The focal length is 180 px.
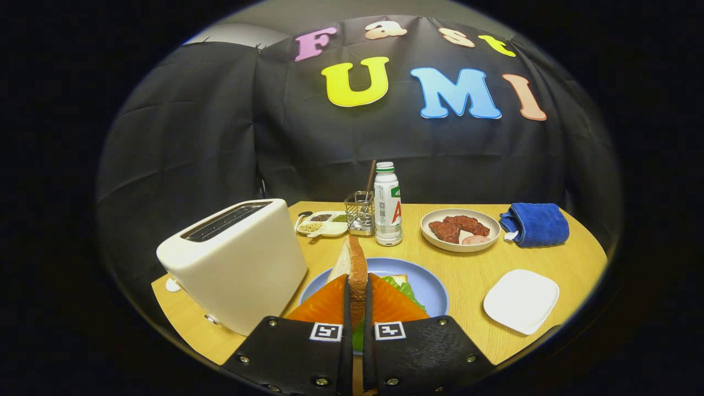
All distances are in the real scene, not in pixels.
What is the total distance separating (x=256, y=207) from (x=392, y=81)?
0.706 m

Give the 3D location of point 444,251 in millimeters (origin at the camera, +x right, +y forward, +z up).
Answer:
(184, 326, -120)

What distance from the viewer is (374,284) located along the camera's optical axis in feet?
0.391

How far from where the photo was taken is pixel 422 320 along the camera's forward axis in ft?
0.201

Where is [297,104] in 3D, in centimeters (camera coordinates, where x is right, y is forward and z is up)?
(-27.7, 67.3, 52.0)

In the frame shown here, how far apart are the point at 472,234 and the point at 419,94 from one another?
593mm

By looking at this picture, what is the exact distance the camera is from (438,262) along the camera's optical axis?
295 mm

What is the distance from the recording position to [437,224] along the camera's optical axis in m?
0.415

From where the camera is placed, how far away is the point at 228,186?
69.3cm

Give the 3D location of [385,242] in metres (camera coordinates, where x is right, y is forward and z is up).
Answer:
(0.063, 0.386, -0.106)

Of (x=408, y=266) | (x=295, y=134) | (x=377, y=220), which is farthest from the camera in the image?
(x=295, y=134)

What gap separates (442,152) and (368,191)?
0.344 metres

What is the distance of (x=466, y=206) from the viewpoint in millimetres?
531

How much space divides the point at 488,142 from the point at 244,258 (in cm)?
78.1

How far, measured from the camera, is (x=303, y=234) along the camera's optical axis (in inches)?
18.95

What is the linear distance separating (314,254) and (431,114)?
2.158 ft

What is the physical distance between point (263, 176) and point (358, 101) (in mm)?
657

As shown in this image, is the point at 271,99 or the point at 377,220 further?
the point at 271,99

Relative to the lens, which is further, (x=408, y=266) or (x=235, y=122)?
(x=235, y=122)

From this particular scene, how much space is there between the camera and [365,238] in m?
0.441

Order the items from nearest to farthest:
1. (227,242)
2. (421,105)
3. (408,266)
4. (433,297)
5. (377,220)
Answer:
(227,242) → (433,297) → (408,266) → (377,220) → (421,105)

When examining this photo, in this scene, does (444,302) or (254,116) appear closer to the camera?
(444,302)

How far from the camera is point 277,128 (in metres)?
0.739
